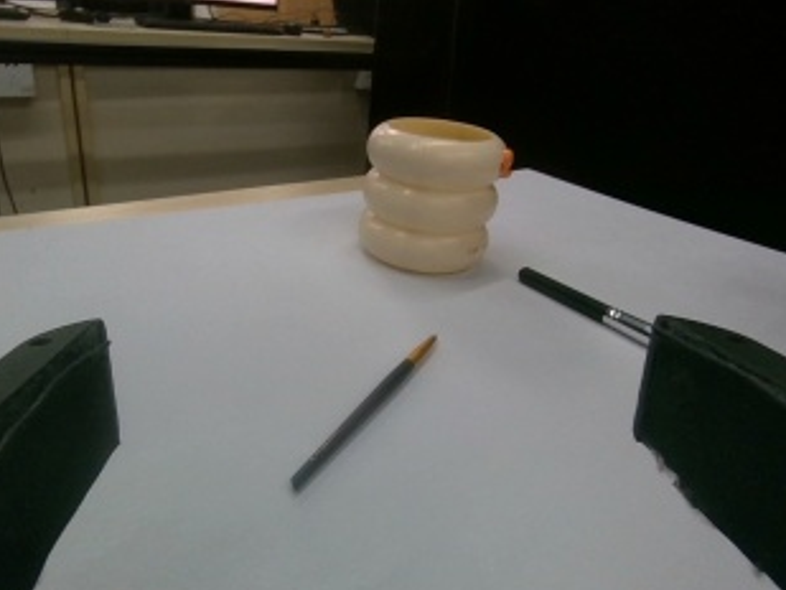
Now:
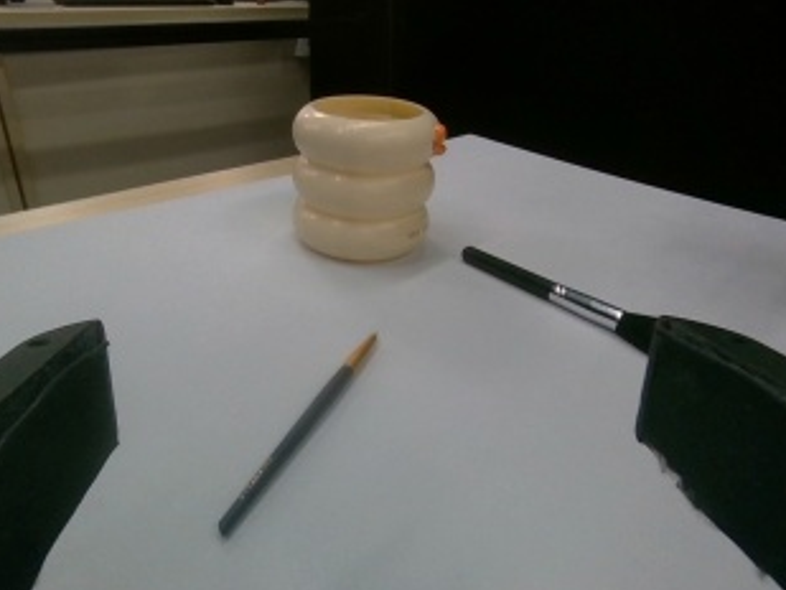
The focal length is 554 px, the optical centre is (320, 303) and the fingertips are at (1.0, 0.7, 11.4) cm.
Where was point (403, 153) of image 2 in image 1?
[470, 173]
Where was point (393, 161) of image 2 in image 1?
[460, 179]
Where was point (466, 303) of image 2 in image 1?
[522, 318]
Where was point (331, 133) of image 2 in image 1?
[405, 149]
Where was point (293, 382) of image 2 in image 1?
[357, 371]
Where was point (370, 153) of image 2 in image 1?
[439, 170]
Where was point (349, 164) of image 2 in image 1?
[419, 178]
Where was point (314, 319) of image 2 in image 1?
[376, 319]
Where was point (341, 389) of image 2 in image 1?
[401, 381]
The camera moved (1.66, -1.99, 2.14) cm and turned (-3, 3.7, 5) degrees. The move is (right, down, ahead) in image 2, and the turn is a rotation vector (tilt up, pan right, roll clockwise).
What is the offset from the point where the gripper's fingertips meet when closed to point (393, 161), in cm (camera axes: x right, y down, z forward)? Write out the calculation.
In image 1: (460, 179)
Lens distortion: small
Corrected for the turn = (460, 179) rotated by (3, -3.7, -5) degrees = (412, 140)
Shift in y = 140 - 161 = -21 px
Pixels from centre = 140 - 303 = -163 px
Depth = (focal length · move down - pixels from centre · move ahead) / shift = (554 · (-1.99) - (-163) · 2.14) / (-21) = (-1102.46 - (-348.82)) / (-21) = -753.64 / (-21) = 35.9 cm
Right of the camera = (x - centre x) · depth / focal length = (393 - 320) · 35.9 / 554 = 4.7 cm
Down from the camera = (y - centre y) · depth / focal length = (161 - 303) · 35.9 / 554 = -9.2 cm
Offset = (right, down, depth) - fingertips = (4.7, -9.2, 35.9) - (1.0, 0.7, 11.4) = (3.7, -9.9, 24.5) cm
Between the fingers? no
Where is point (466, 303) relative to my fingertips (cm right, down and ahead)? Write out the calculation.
In image 1: (522, 318)
Lens distortion: small
Corrected for the turn = (522, 318) rotated by (3, -3.7, -5) degrees = (482, 273)
Shift in y = 273 - 303 = -30 px
Pixels from centre = 273 - 303 = -30 px
Depth = (focal length · move down - pixels from centre · move ahead) / shift = (554 · (-1.99) - (-30) · 2.14) / (-30) = (-1102.46 - (-64.2)) / (-30) = -1038.26 / (-30) = 34.6 cm
Right of the camera = (x - centre x) · depth / focal length = (466 - 320) · 34.6 / 554 = 9.1 cm
Down from the camera = (y - centre y) · depth / focal length = (303 - 303) · 34.6 / 554 = 0.0 cm
Offset = (right, down, depth) - fingertips = (9.1, 0.0, 34.6) - (1.0, 0.7, 11.4) = (8.1, -0.7, 23.2) cm
Between the fingers? no
